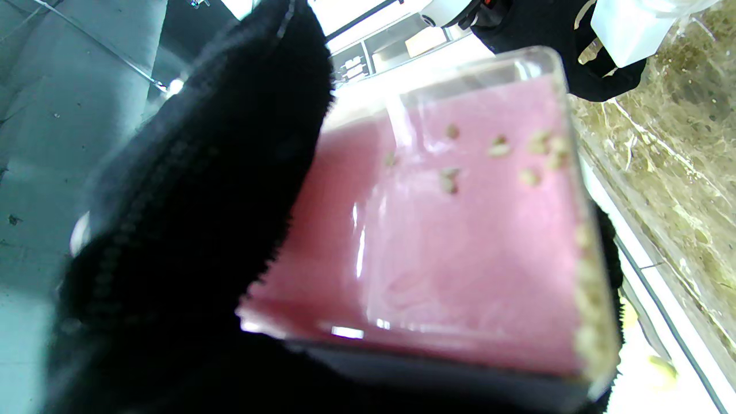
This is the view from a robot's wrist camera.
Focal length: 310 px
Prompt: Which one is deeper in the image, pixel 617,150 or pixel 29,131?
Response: Pixel 29,131

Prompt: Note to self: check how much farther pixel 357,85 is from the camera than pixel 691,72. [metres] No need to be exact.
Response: 0.70 m

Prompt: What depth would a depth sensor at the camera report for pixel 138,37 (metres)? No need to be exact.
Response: 2.15 m

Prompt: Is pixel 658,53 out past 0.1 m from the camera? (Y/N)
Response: Y

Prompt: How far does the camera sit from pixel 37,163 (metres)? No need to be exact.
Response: 1.70 m

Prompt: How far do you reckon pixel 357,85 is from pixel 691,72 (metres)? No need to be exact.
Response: 0.80 m

